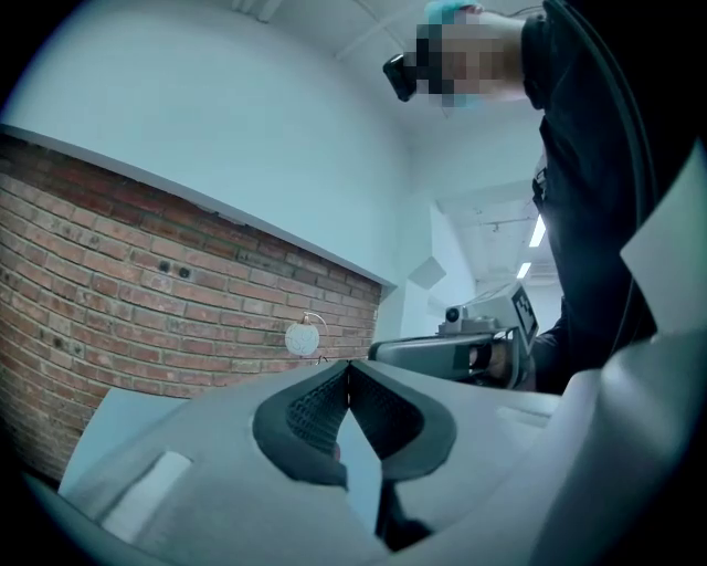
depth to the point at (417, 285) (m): 1.181
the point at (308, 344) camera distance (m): 0.603
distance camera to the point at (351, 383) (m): 0.098
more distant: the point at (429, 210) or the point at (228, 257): point at (429, 210)
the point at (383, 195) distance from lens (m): 1.024
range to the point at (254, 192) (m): 0.471
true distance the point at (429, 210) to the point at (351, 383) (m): 1.262
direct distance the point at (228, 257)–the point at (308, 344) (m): 0.447
